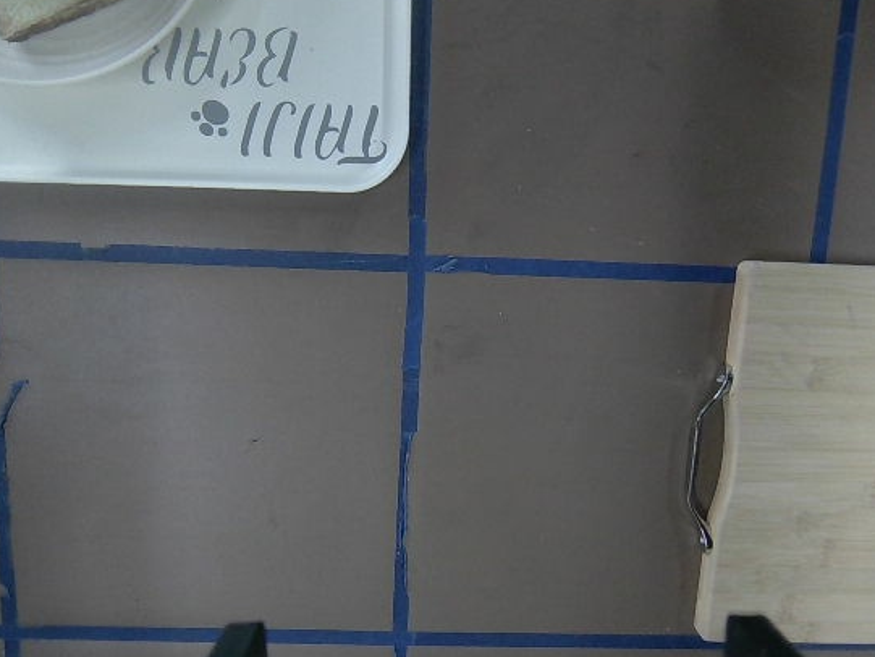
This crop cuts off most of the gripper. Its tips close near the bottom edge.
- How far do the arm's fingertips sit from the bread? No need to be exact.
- 415 mm
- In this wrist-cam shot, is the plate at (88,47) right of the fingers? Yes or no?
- no
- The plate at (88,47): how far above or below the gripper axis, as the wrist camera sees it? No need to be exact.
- 206 mm up
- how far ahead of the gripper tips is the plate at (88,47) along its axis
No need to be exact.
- 264 mm
